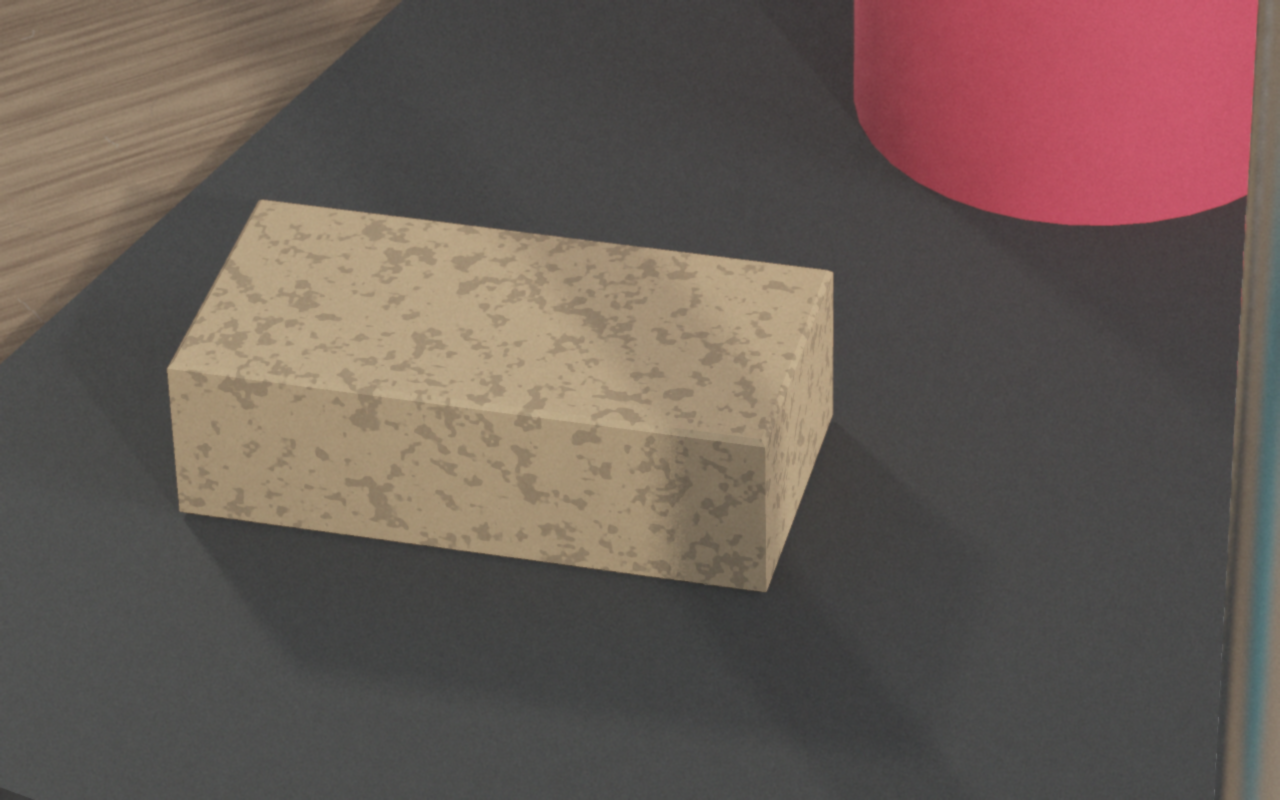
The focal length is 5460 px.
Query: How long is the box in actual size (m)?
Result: About 0.101 m
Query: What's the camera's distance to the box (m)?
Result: About 0.810 m
